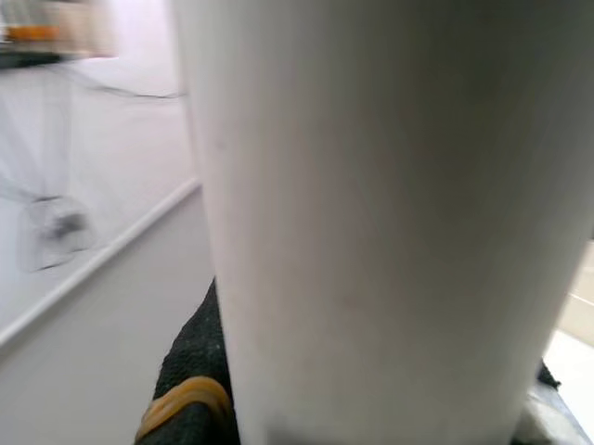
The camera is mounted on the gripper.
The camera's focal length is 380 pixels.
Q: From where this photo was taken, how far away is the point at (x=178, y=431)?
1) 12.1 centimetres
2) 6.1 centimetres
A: 2
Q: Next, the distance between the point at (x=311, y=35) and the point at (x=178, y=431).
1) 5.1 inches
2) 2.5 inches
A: 2
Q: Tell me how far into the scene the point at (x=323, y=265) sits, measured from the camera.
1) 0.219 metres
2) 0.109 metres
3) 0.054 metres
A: 3
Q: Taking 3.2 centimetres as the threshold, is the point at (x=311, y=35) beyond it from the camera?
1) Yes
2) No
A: 1
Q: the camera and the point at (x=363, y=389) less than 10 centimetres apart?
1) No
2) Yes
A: 2
